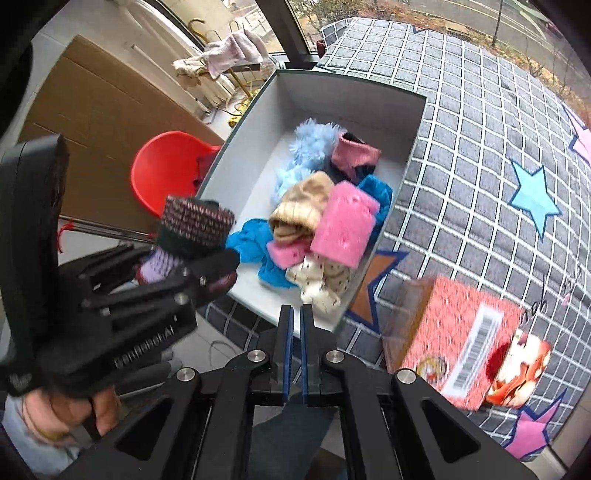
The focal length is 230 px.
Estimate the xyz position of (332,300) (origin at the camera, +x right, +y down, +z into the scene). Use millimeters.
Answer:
(35, 50, 228)

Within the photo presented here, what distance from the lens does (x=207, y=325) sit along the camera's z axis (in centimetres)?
94.7

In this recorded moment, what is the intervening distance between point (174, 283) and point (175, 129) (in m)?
0.875

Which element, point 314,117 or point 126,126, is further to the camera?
point 126,126

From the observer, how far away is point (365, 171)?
247 millimetres

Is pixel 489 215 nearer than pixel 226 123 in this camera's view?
Yes

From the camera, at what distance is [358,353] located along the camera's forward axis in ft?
0.839

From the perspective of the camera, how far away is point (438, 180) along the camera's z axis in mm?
248

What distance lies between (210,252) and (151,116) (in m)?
0.803

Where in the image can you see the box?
(417,122)

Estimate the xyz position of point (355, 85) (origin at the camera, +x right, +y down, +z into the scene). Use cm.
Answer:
(6.9, -20.0, 21.3)

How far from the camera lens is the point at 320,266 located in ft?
0.723

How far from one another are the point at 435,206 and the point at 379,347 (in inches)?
7.46

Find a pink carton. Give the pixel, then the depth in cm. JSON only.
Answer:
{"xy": [454, 340], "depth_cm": 10.5}

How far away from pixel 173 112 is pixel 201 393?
3.008ft

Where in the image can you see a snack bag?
(517, 373)

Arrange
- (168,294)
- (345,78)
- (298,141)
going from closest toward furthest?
(168,294), (345,78), (298,141)

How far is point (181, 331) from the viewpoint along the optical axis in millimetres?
91

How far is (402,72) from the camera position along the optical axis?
276 mm

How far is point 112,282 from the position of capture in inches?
4.71
